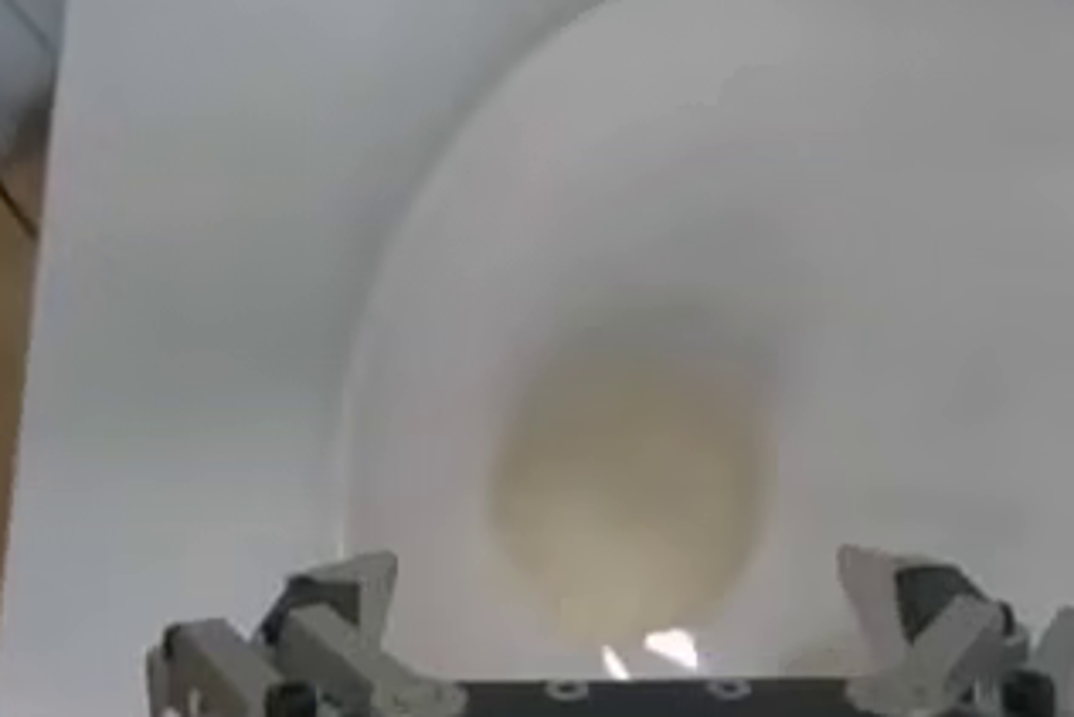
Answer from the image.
What's the grasp width for the baozi? Roughly is fine. 79 mm.
From this vantage point, how far off is the baozi? Roughly is fine. 327 mm.
